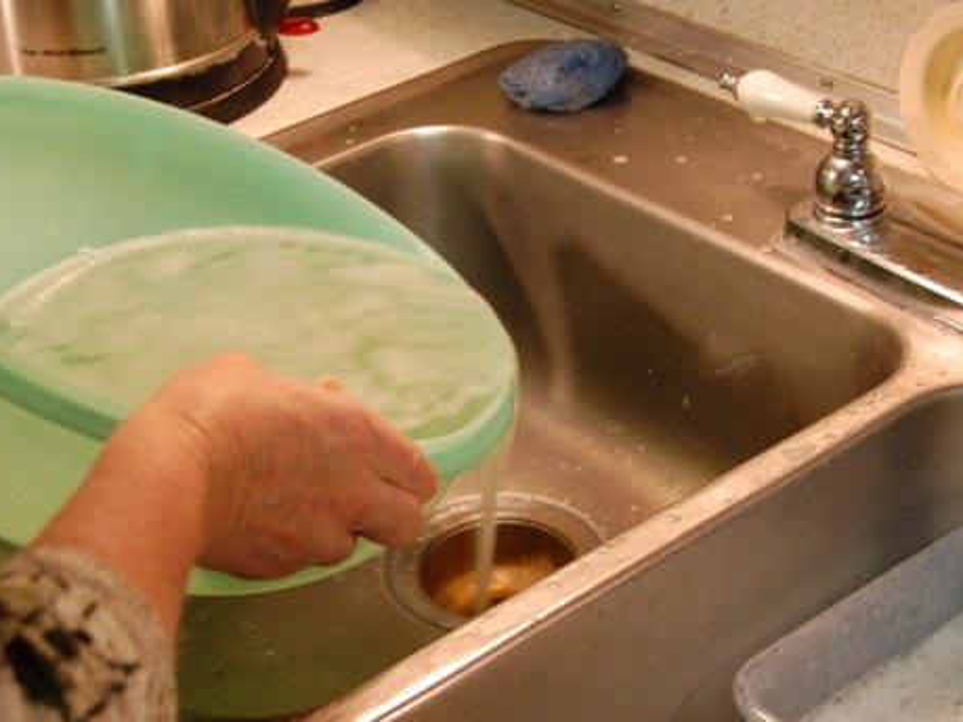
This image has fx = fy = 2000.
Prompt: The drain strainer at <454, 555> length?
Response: 0.12 m

